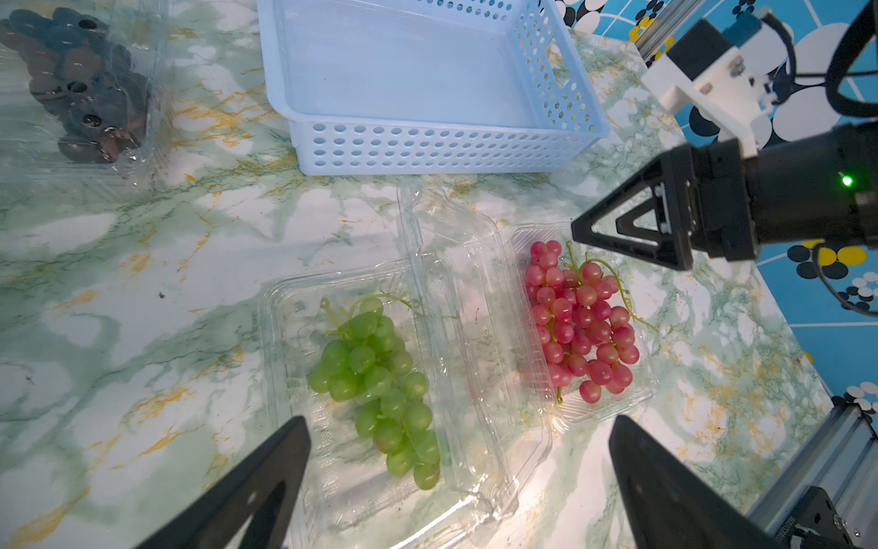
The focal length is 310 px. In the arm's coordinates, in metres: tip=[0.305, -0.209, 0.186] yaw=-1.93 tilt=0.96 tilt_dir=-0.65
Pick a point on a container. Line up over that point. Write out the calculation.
Container: pixel (407, 86)
Spot straight below the gripper: (374, 419)
Offset right in the image: about 0.005 m
Offset up in the image: about 0.334 m
Image right, in the arm's axes = (cos(yaw), sin(yaw)) = (cos(-1.93), sin(-1.93)) = (-0.352, -0.936)
Image up, in the arm's axes = (-sin(yaw), cos(yaw)) = (0.936, -0.352)
Move = offset right * image right + offset up * image up = 0.005 * (-0.352, -0.936) + 0.334 * (0.936, -0.352) = (0.311, -0.122) m
New position = tip + move = (0.305, -0.209) + (0.311, -0.122) = (0.616, -0.331) m
Length of the move = sqrt(0.311^2 + (-0.122)^2) = 0.334 m
Lined up before moving (within 0.02 m)? 0.334 >= 0.02, so no
